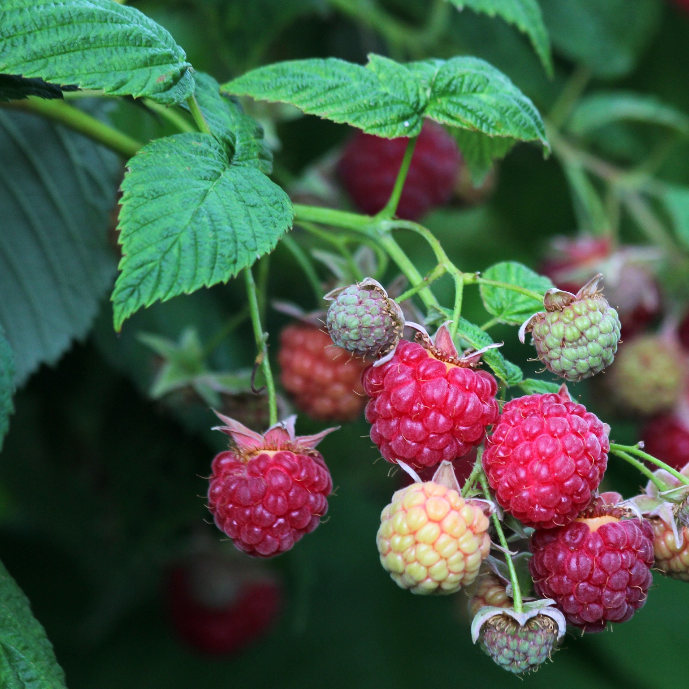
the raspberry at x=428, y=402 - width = 1.9 centimetres
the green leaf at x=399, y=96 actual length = 4.9 centimetres
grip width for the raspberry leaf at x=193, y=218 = 2.9 centimetres
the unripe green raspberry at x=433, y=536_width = 1.6 centimetres
